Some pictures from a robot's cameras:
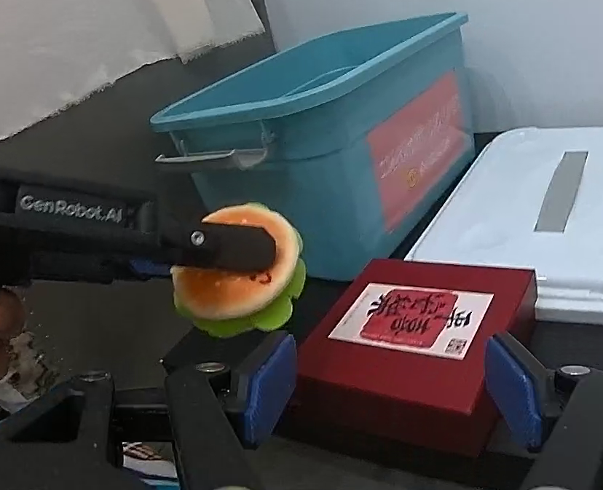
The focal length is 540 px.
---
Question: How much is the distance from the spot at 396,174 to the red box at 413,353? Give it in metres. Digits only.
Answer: 0.179

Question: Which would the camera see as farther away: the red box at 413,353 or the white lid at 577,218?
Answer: white lid

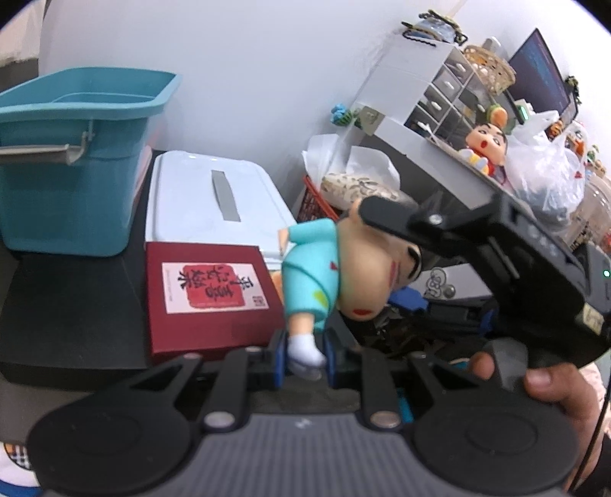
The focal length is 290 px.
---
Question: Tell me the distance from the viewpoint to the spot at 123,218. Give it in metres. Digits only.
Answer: 0.216

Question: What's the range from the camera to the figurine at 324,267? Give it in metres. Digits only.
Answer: 0.143

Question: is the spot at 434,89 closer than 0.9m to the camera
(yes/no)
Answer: yes

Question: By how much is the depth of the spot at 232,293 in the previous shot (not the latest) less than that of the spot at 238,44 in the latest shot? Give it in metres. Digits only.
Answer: 0.128

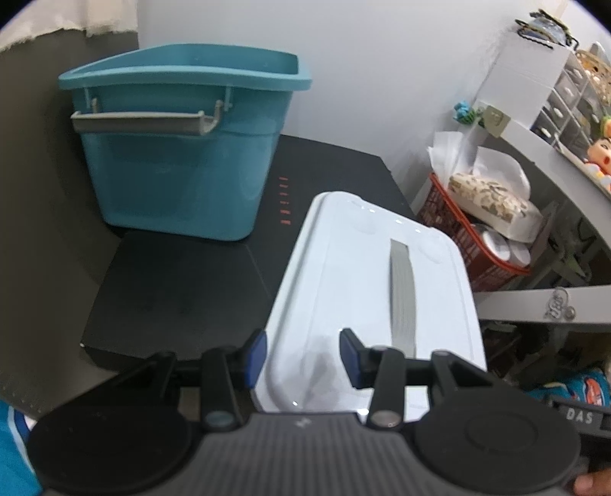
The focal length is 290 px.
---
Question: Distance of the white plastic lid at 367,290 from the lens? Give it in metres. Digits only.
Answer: 0.210

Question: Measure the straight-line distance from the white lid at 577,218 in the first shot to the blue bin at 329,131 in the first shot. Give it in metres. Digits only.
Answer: 0.185

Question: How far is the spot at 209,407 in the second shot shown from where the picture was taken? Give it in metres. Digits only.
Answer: 0.063

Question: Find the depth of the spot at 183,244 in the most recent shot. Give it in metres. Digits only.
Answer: 0.233

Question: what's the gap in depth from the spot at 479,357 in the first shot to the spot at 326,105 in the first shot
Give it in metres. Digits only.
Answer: 0.089

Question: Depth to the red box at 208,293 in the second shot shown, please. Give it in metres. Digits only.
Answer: 0.205

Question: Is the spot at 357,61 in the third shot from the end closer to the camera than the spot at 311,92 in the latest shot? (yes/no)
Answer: no

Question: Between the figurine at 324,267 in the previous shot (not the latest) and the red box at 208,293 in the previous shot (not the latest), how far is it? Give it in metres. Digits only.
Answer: 0.104

